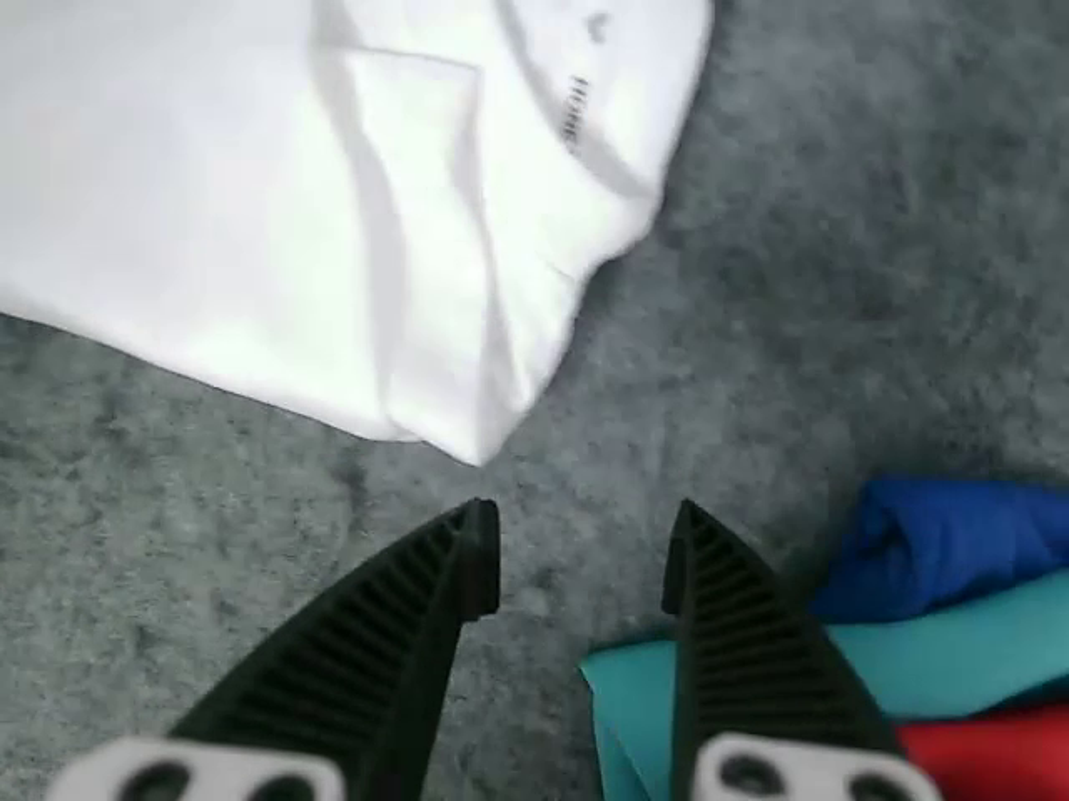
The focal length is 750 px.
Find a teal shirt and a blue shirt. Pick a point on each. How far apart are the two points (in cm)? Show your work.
Teal shirt: at (936, 658), depth ≈ 17.3 cm
Blue shirt: at (952, 541), depth ≈ 17.5 cm
Offset across the image ≈ 2.7 cm
Depth offset = 17.5 - 17.3 = 0.2 cm
Total distance = √(offset across the image² + depth offset²) = √(2.7² + 0.2²) = 2.7 cm
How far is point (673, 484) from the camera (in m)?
0.20
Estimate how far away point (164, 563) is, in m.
0.20
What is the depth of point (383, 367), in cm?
14.8
